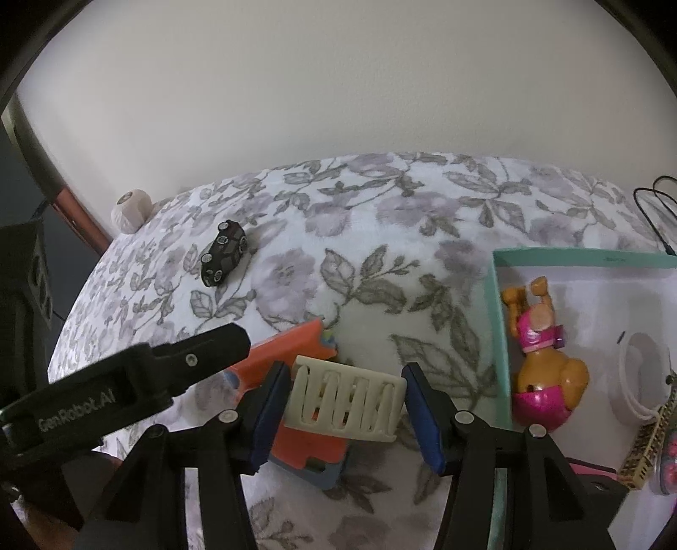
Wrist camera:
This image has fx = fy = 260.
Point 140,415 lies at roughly 6.1 cm from the camera.
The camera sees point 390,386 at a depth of 10.6 cm.
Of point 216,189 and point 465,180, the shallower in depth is point 465,180.
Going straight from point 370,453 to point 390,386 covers 5.1 cm.
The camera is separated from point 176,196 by 47.7 cm.
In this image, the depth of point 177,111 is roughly 32.8 cm.
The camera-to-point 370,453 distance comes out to 12.5 cm.
